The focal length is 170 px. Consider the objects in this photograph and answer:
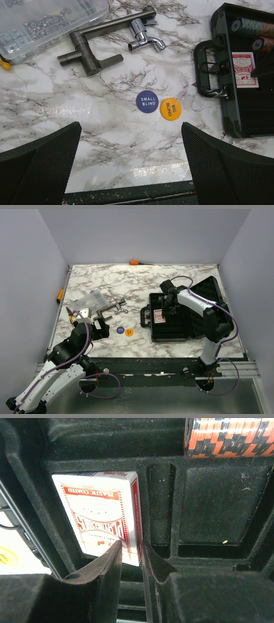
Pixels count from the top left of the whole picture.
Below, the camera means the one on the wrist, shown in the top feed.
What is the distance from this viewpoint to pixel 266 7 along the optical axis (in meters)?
0.525

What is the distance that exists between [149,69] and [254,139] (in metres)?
0.315

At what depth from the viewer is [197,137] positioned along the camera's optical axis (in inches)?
4.38

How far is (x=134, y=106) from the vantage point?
34.1 centimetres

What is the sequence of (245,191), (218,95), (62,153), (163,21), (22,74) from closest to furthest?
(245,191) → (62,153) → (22,74) → (218,95) → (163,21)

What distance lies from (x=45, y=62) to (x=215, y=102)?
37.4 centimetres

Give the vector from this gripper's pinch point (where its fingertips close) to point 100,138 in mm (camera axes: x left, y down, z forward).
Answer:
(63, 45, 162)

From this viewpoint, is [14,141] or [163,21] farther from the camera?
[163,21]

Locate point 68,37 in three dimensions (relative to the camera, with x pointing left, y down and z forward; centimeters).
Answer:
(13.6, -13.1, 32.4)

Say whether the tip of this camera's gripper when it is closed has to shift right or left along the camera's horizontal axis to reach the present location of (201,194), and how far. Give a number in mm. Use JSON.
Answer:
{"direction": "right", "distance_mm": 47}

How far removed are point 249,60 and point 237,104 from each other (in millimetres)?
142

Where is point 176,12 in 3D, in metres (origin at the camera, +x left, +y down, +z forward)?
(-0.094, -0.230, 0.414)

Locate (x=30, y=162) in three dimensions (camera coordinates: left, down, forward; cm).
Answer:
(5.2, 2.8, 8.0)

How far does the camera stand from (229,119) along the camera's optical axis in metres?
0.371

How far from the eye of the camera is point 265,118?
0.420 m

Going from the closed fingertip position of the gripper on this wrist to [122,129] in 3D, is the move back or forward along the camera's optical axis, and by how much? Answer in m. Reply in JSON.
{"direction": "forward", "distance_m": 0.176}

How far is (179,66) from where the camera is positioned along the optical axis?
38.8 centimetres

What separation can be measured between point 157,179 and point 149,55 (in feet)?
0.853

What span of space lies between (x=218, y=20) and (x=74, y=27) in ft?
1.088

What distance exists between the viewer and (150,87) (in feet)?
1.174

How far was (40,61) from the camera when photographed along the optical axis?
30.4 cm

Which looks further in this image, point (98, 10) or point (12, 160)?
point (98, 10)

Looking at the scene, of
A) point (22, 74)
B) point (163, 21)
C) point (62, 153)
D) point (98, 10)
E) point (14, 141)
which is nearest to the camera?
point (62, 153)

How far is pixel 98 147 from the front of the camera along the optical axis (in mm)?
307

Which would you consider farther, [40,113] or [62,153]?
[40,113]

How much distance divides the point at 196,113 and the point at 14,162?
36.0 cm

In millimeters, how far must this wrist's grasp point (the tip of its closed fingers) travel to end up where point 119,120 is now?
181
